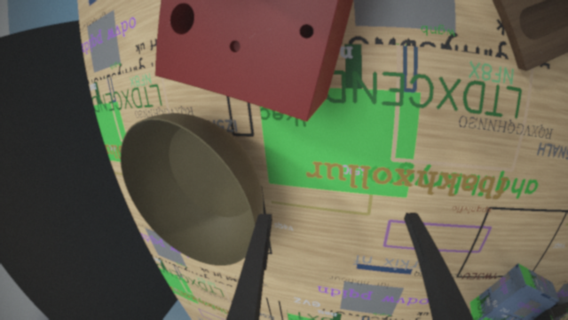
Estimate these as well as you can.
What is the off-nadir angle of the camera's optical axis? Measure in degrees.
33
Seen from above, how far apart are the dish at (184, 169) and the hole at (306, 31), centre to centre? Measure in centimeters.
15.1
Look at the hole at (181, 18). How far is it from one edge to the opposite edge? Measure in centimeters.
1.8
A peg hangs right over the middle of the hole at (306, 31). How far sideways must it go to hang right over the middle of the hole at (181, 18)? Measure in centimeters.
6.8
